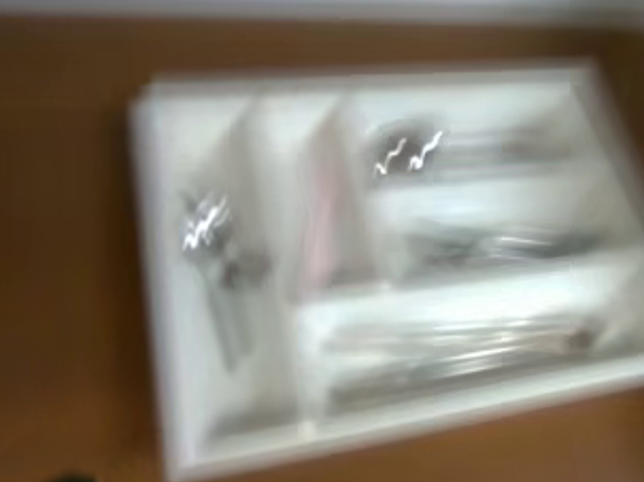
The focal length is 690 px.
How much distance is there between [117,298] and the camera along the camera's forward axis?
0.571m

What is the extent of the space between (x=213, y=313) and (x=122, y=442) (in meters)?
0.118

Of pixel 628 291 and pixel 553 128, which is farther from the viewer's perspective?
pixel 553 128

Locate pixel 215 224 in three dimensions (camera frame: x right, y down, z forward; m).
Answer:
(-0.088, -0.014, 0.613)

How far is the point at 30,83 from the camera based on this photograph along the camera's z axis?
26.89 inches

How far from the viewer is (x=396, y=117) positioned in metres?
0.670

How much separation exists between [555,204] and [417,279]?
17.3cm

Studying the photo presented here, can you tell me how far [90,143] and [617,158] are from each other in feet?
1.609

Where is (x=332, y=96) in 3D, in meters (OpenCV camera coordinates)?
(0.012, -0.133, 0.647)

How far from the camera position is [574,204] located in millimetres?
663

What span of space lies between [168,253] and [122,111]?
0.198 m

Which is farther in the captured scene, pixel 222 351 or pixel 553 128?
pixel 553 128

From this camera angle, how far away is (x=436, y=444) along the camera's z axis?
0.522 meters

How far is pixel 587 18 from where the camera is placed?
0.839 meters

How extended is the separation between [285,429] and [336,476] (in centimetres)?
6.1

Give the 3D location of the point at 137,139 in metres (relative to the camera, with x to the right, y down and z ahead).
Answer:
(-0.163, -0.091, 0.659)

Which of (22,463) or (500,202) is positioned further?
(500,202)

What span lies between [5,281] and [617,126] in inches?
24.14

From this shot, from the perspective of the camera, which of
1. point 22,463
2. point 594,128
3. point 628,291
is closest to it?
point 22,463

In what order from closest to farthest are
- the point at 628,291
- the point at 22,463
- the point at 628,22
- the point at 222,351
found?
1. the point at 22,463
2. the point at 222,351
3. the point at 628,291
4. the point at 628,22

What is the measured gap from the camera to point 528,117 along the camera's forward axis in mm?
704

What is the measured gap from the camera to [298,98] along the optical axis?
0.641 meters

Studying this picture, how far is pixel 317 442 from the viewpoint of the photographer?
1.558 ft
